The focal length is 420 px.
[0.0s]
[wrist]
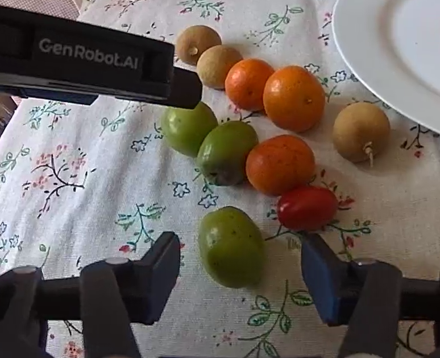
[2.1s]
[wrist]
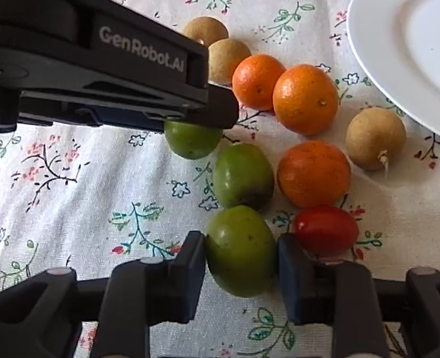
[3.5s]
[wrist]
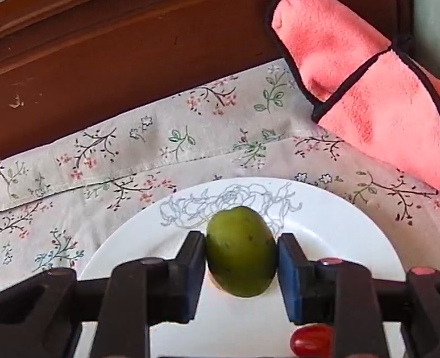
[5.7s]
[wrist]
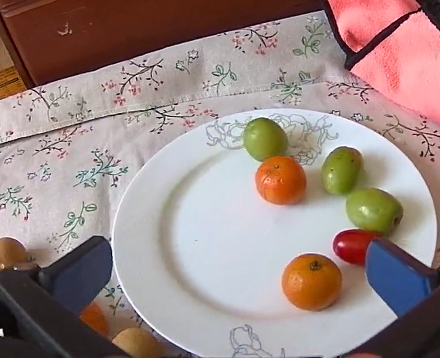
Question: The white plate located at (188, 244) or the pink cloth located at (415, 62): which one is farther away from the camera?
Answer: the pink cloth

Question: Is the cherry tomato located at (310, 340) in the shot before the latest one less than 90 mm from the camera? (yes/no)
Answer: no

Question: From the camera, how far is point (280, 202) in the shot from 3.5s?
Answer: 292 mm

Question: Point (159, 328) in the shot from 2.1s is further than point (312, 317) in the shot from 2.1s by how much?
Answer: 75 mm

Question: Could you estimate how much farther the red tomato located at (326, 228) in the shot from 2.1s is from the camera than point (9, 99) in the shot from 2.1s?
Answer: 42 mm

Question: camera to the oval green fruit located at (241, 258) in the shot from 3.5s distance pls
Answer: 135 mm

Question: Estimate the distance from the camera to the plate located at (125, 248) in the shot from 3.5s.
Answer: 289 mm

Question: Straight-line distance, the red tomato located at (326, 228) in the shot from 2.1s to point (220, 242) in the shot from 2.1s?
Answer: 40 mm

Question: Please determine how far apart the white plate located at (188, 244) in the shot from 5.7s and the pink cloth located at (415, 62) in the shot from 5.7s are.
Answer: 243 mm

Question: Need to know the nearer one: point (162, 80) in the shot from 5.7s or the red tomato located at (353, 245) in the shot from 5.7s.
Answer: the red tomato located at (353, 245) in the shot from 5.7s

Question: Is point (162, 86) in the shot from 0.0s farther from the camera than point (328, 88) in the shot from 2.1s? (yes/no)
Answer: no

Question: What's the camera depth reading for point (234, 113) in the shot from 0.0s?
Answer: 248 mm

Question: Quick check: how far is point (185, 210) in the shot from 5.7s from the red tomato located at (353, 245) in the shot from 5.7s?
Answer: 117 mm

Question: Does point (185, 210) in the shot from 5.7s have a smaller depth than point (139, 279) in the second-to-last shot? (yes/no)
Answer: no

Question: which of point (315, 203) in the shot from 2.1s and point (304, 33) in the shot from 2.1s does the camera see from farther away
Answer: point (304, 33) in the shot from 2.1s

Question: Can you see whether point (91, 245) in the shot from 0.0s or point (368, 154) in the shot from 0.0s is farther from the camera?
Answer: point (91, 245) in the shot from 0.0s

